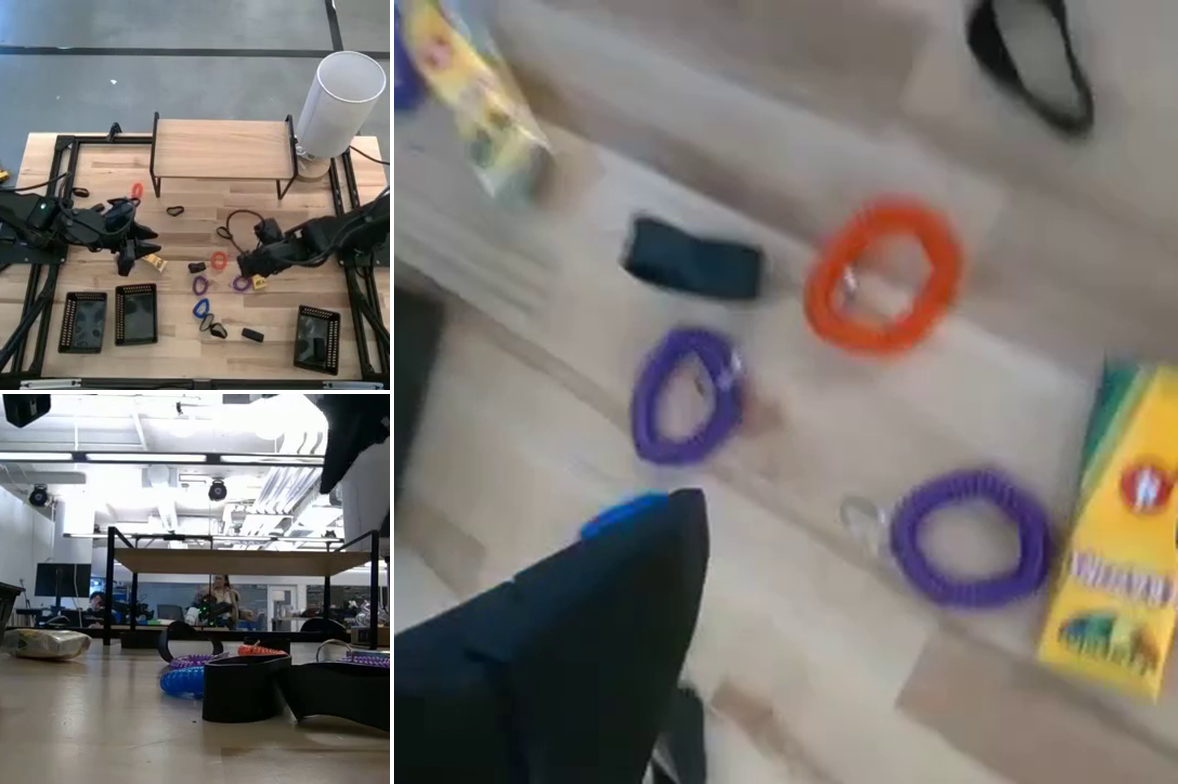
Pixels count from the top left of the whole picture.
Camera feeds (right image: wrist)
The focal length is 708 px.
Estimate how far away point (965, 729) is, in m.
0.241
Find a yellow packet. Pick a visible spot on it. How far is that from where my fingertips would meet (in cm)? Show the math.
Where the fingertips would meet: at (960, 513), depth: about 10.9 cm
Yellow packet: at (1135, 543), depth: about 20.6 cm
Forward = object depth - fingertip depth = 20.6 - 10.9 = 9.7 cm
Right of the fingertips: about 6.1 cm
Down from the fingertips: about 2.5 cm
Total distance = sqrt(forward^2 + right^2 + down^2) = sqrt(9.7^2 + 6.1^2 + 2.5^2) = 11.7 cm
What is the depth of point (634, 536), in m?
0.085
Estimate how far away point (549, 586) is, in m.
0.071
